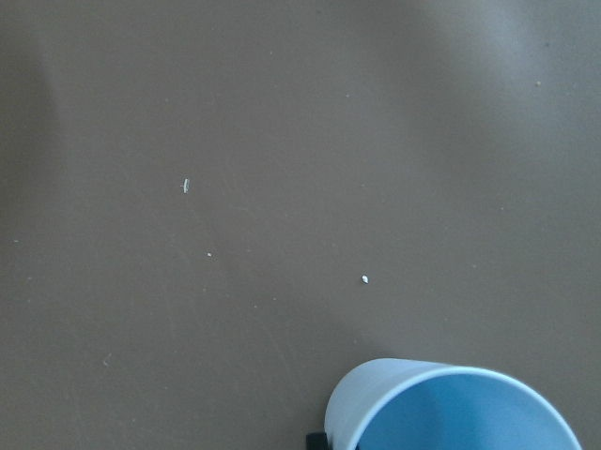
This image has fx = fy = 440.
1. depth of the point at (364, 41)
231 mm
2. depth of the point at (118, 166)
219 mm
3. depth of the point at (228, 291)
210 mm
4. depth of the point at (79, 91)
225 mm
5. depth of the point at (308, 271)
212 mm
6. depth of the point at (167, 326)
207 mm
